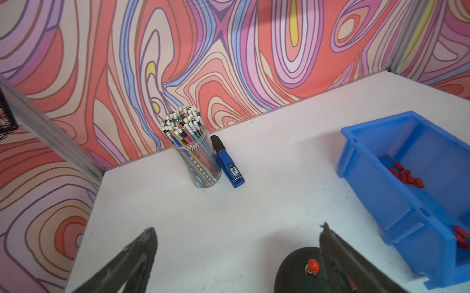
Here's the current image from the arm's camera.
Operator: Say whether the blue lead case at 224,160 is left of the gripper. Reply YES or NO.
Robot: YES.
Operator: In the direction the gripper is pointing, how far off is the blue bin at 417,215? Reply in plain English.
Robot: Roughly 9.5 cm ahead of the tips.
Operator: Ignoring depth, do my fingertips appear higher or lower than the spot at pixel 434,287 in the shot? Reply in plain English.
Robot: In the shot, the fingertips appear higher than the spot at pixel 434,287.
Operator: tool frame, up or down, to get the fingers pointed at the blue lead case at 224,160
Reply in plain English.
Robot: The gripper should go down.
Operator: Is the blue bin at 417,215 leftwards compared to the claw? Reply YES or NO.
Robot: NO.
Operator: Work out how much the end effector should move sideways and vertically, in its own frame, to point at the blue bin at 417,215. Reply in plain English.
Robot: It's 24.6 cm to the right and 9.4 cm down in the gripper's frame.
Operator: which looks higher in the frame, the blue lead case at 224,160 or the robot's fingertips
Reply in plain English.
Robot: The blue lead case at 224,160 is higher in the frame.
